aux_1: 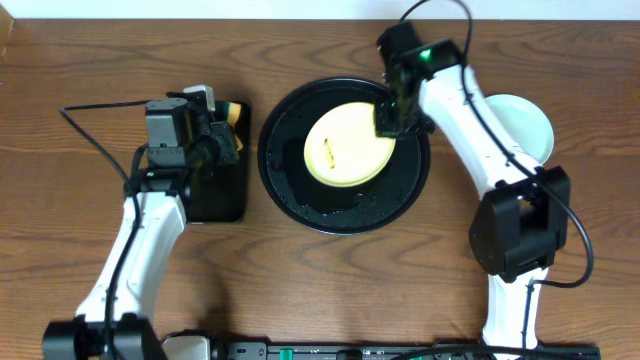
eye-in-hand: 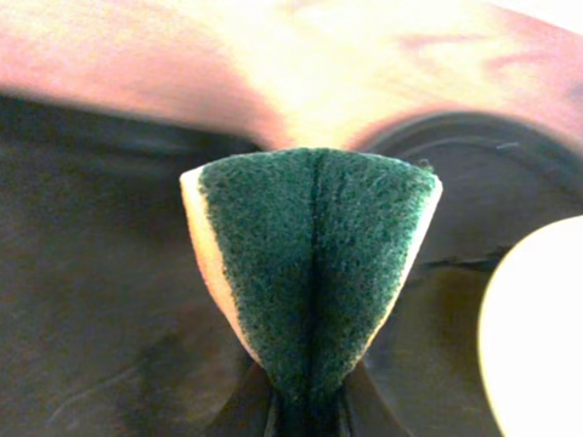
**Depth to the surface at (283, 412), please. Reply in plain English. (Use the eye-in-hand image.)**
The distance from the camera to the surface at (283, 412) comes out to 7.0cm.

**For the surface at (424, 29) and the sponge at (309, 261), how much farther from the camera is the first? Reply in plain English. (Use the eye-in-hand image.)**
The surface at (424, 29) sits deeper in the scene than the sponge at (309, 261), by 29.3cm.

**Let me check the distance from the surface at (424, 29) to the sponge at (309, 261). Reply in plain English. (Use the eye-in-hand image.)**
As the crow flies, the surface at (424, 29) to the sponge at (309, 261) is 37.2cm.

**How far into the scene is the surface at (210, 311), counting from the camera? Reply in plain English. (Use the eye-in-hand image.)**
The surface at (210, 311) is at a depth of 23.2cm.

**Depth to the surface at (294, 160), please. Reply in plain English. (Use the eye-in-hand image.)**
Looking through the camera, the surface at (294, 160) is about 9.2cm away.

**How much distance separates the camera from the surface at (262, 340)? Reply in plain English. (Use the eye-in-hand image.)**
The camera is separated from the surface at (262, 340) by 7.5cm.

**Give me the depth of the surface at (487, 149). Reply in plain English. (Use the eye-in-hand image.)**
The range from the camera to the surface at (487, 149) is 34.0cm.

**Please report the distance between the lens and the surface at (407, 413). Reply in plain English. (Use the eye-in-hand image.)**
The distance from the camera to the surface at (407, 413) comes out to 24.6cm.

